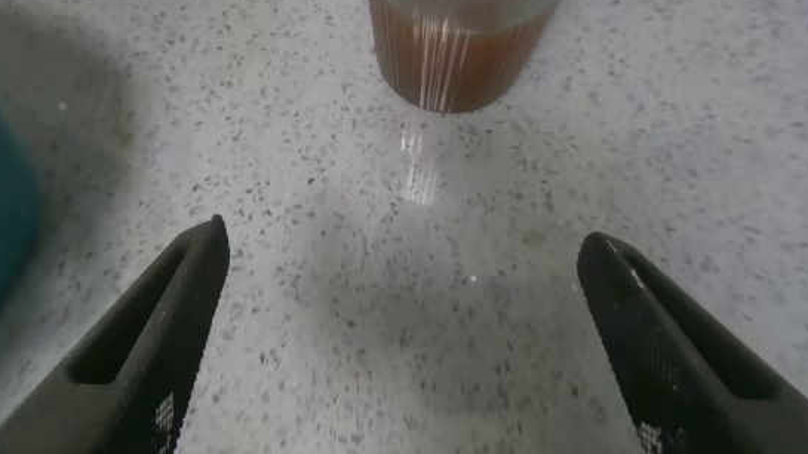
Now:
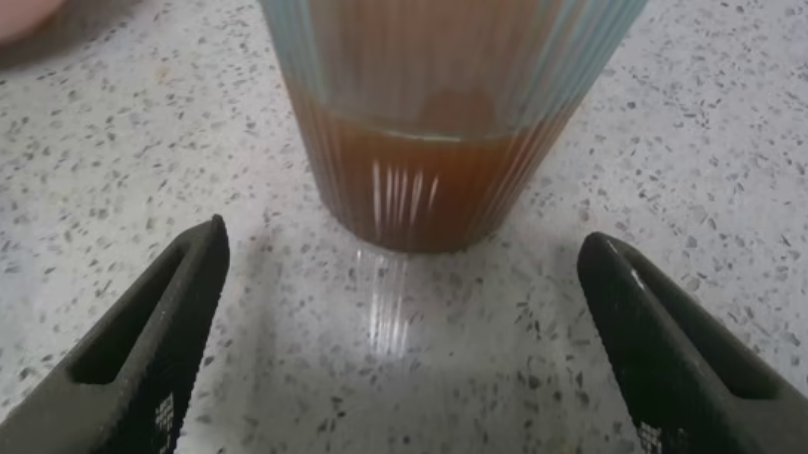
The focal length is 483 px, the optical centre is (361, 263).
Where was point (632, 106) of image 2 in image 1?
[615, 1]
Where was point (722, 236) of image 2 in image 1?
[662, 104]
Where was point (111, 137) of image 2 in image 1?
[228, 27]
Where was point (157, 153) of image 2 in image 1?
[262, 39]
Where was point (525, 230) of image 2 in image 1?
[523, 98]
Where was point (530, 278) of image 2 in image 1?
[522, 131]
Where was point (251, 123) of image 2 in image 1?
[329, 17]
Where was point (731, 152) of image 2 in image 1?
[685, 40]
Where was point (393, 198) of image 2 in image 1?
[434, 72]
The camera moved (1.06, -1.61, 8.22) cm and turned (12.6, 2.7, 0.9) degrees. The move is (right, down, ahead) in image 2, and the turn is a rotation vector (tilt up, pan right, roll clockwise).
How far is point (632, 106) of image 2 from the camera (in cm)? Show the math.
Same point in image 1: (615, 1)
Lens distortion: small
Without the rotation = (615, 1) rotated by (-12.6, -2.7, -0.9) degrees = (564, 126)
Parallax in x = 564 - 632 = -68 px
Pixels from centre = 564 - 361 = 203 px
Depth = (focal length * move right - pixels from centre * move ahead) / parallax = (483 * 1.06 - 203 * 8.22) / (-68) = (511.98 - 1668.66) / (-68) = -1156.68 / (-68) = 17.0 cm
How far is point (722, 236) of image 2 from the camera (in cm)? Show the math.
Same point in image 1: (662, 104)
Lens distortion: small
Without the rotation = (662, 104) rotated by (-12.6, -2.7, -0.9) degrees = (617, 214)
Parallax in x = 617 - 722 = -105 px
Pixels from centre = 617 - 361 = 256 px
Depth = (focal length * move right - pixels from centre * move ahead) / parallax = (483 * 1.06 - 256 * 8.22) / (-105) = (511.98 - 2104.32) / (-105) = -1592.34 / (-105) = 15.2 cm
